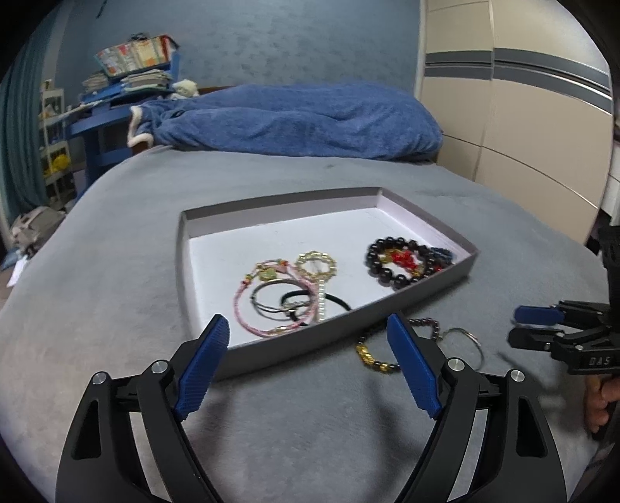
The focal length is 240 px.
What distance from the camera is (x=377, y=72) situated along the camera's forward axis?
146.7 cm

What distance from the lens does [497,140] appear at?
3.286ft

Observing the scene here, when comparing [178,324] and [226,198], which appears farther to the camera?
[226,198]

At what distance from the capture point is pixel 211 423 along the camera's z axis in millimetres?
101

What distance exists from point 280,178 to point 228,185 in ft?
0.39

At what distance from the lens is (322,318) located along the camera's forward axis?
17.6 centimetres

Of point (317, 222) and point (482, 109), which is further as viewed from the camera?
point (482, 109)

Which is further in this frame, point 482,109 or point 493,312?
point 482,109

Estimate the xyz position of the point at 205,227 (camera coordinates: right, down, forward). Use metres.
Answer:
(-0.124, -0.033, 0.263)

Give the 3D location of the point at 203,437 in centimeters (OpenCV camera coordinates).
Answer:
(-5.8, 10.0, 9.2)

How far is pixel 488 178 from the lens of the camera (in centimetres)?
116.2

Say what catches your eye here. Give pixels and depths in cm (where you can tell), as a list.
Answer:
- pink cord bracelet (242, 313)
- blue blanket (295, 120): 85.5 cm
- shallow grey tray (186, 263)
- black beaded bracelet (391, 279)
- gold ring bracelet (316, 263)

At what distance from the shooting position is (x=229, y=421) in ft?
0.34

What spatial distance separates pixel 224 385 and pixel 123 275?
0.17 meters

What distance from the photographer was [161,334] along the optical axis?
0.483ft

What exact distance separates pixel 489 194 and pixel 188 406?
0.93 m

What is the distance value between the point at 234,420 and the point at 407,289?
0.15 m

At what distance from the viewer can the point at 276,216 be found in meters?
0.30
